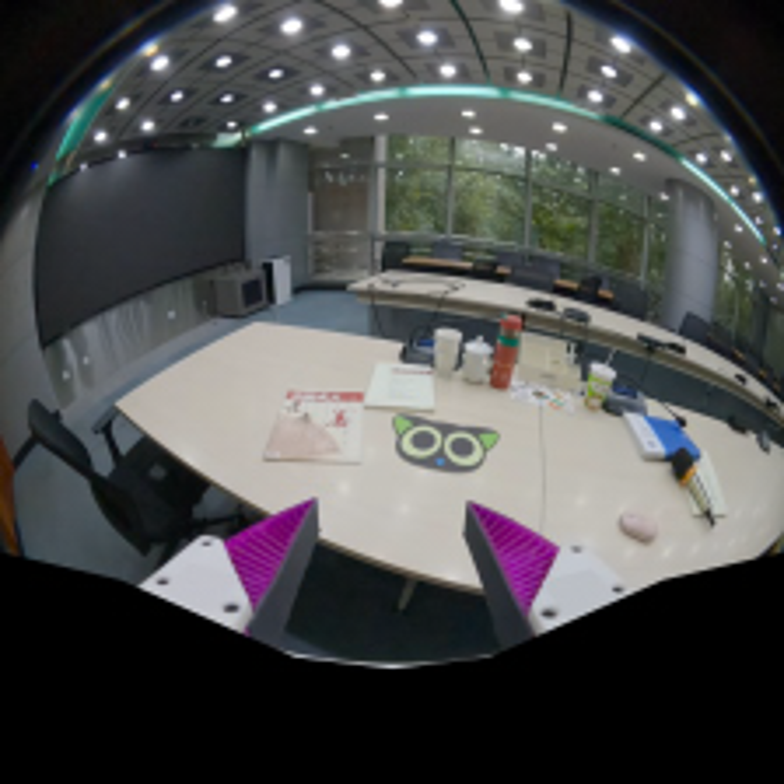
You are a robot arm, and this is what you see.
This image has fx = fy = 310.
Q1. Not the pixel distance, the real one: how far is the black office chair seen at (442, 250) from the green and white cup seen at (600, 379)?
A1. 407.7 cm

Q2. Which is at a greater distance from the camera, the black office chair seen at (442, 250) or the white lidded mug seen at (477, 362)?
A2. the black office chair

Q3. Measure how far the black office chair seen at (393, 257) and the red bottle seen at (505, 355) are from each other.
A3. 417.8 cm

